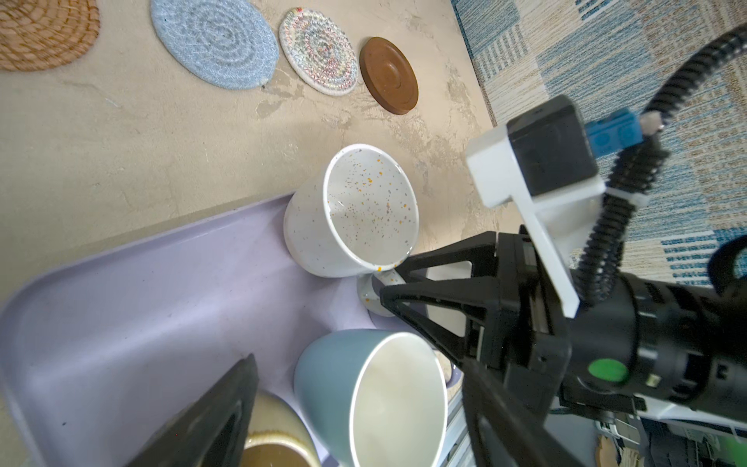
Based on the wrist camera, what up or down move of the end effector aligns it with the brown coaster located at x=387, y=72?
10.5 cm up

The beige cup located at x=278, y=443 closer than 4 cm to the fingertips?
no

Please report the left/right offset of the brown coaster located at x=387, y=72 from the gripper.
4.9 cm right

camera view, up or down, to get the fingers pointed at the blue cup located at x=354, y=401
down

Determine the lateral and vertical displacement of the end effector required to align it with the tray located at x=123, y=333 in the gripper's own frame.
15.0 cm left, 4.6 cm down

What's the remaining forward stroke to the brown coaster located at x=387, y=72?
38.2 cm

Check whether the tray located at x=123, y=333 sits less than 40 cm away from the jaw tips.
yes

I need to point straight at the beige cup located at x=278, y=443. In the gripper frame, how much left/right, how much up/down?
3.9 cm left, 6.1 cm down

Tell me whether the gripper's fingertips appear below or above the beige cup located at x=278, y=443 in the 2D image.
above

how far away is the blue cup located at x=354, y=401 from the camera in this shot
13.9 cm

